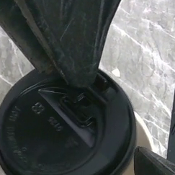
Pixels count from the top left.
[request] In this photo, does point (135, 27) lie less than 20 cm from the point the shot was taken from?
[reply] No
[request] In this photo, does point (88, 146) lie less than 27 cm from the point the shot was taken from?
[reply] Yes
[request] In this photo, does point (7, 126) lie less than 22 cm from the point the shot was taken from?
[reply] Yes
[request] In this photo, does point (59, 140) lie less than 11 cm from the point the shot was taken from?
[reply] No
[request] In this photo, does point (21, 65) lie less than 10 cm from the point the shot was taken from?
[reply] No
